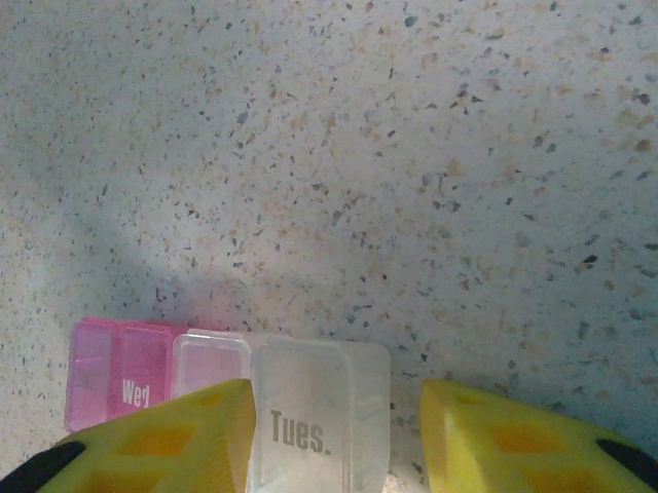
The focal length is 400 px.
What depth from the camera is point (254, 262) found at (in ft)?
0.43

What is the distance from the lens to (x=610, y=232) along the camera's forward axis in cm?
8.1

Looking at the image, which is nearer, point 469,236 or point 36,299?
point 469,236

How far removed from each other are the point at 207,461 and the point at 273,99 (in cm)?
10.9

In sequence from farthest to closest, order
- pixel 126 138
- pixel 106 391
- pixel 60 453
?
1. pixel 126 138
2. pixel 106 391
3. pixel 60 453

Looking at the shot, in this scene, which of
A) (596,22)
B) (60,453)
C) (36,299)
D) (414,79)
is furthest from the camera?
(36,299)

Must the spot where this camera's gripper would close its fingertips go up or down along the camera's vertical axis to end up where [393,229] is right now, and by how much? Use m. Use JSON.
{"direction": "up", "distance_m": 0.040}

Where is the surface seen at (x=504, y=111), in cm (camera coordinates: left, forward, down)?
(-4.1, 9.4, -3.3)

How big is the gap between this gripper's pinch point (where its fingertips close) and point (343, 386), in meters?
0.003

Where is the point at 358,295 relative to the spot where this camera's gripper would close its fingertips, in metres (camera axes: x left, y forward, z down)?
(-0.006, 0.017, -0.022)

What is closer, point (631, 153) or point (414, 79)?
point (631, 153)

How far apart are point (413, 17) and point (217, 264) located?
9.7 cm

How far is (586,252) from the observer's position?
0.272ft

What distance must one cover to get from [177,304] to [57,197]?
0.11m

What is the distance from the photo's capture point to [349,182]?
115 millimetres

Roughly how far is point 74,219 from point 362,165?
0.514 ft

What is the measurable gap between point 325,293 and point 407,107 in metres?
0.06

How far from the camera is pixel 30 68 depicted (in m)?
0.24

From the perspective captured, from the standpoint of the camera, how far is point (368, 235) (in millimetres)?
110

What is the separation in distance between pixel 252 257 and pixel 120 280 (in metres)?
0.07

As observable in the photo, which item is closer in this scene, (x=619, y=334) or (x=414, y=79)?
(x=619, y=334)

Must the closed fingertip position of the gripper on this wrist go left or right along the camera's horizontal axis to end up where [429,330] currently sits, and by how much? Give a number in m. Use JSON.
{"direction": "right", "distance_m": 0.023}

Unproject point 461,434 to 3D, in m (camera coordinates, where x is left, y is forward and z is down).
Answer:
(-0.022, 0.066, 0.030)

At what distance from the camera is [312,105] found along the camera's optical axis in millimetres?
124

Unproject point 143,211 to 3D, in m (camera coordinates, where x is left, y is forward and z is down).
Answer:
(0.077, 0.165, -0.016)

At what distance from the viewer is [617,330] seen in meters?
0.08

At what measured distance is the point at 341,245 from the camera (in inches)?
4.48
